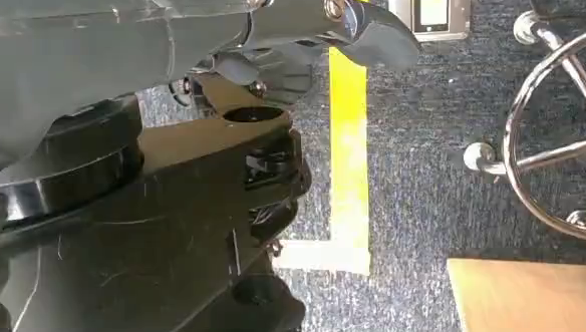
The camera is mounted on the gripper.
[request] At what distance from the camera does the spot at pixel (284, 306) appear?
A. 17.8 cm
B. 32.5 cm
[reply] B
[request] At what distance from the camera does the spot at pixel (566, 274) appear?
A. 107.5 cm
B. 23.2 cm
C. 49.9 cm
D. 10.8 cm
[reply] C
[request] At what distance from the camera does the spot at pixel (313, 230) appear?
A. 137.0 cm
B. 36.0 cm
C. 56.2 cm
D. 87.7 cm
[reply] C
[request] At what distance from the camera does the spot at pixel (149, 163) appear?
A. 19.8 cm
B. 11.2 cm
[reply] A
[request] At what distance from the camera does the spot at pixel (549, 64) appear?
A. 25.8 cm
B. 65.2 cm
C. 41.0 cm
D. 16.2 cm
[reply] C
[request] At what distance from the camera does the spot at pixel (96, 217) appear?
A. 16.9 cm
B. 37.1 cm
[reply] A
